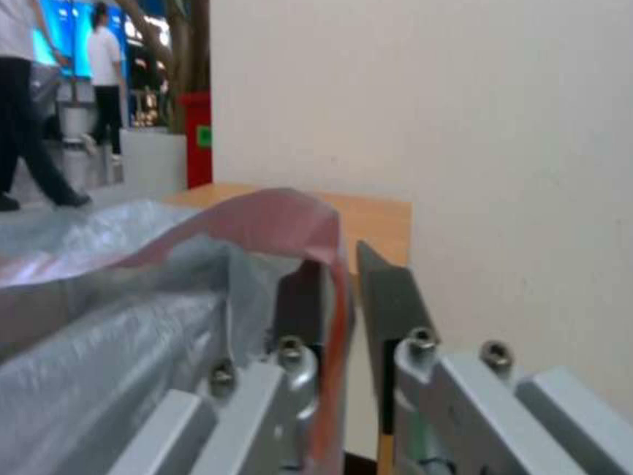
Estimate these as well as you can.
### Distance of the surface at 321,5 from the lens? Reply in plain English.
66.4 centimeters or so.

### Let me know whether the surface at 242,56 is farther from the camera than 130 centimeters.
no

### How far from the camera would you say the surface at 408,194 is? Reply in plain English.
I'd say 68.9 centimeters.

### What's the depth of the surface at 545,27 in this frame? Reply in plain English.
The surface at 545,27 sits about 58.5 centimeters away.

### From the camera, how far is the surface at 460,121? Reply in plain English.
Maybe 64.3 centimeters.

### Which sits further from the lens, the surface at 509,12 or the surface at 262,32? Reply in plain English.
The farther one is the surface at 262,32.

